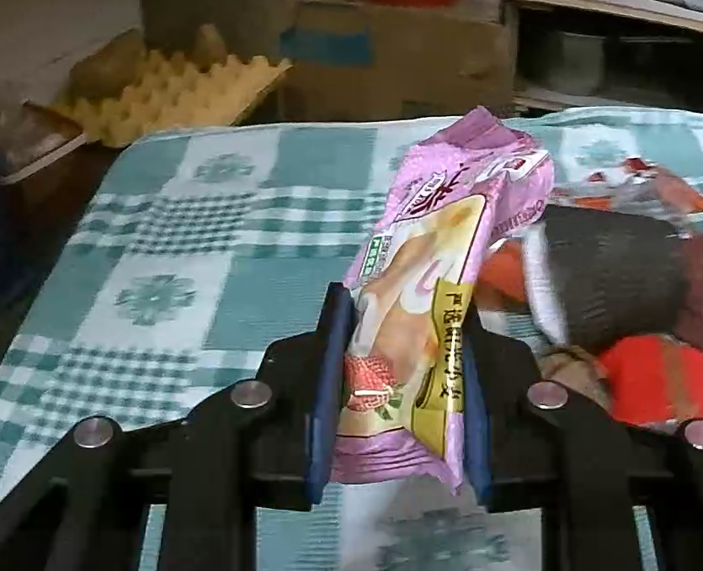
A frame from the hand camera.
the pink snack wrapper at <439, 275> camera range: 10.7 centimetres.
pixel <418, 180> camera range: 13.3 centimetres.
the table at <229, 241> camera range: 33.6 centimetres.
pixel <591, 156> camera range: 40.3 centimetres.
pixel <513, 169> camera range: 12.3 centimetres.
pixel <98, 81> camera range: 61.4 centimetres.
